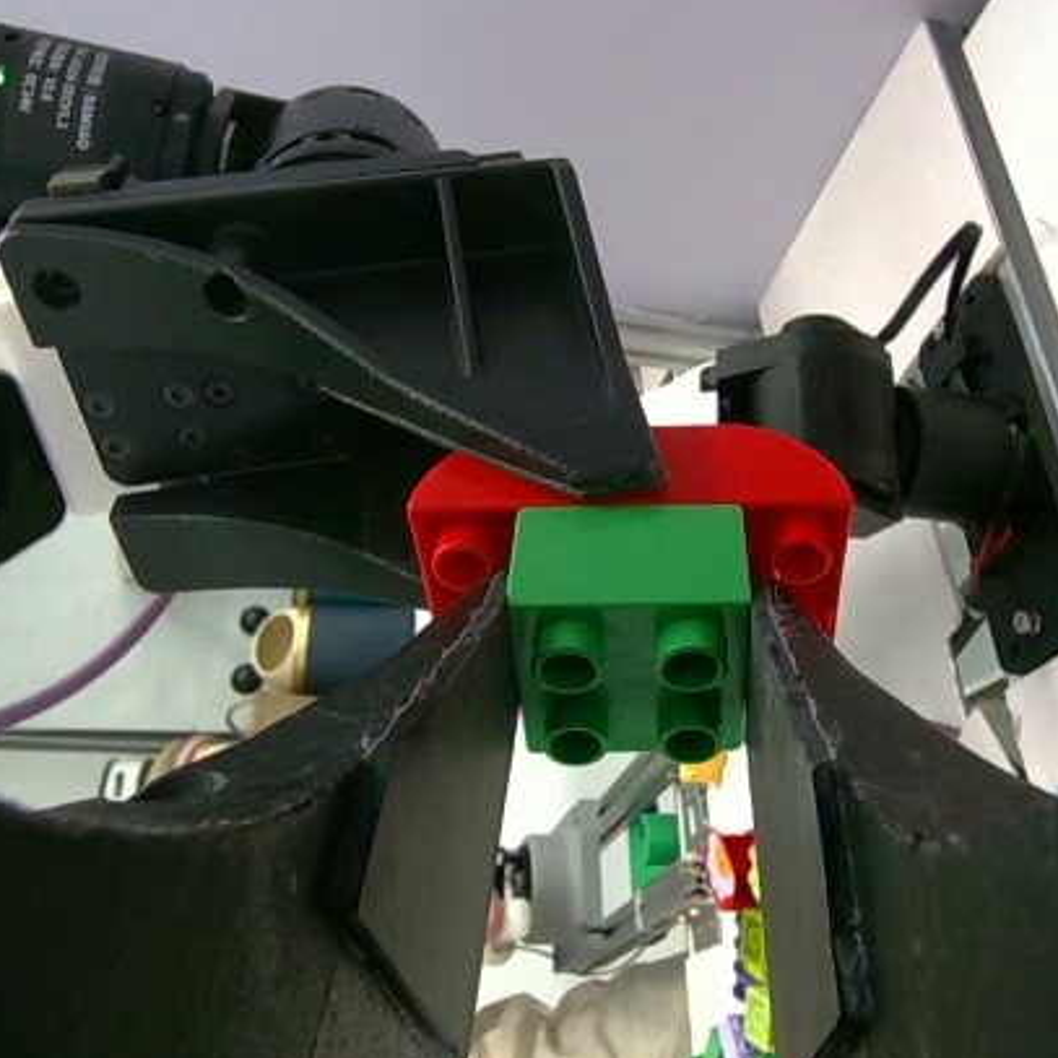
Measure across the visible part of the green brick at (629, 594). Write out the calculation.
Physical size ≈ 3.4 cm
Edge pixels: (629, 508), (629, 749)
Apparent size = 749 − 508 = 241 px
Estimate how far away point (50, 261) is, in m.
0.170
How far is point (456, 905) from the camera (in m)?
0.101
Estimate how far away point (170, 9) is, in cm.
59.2
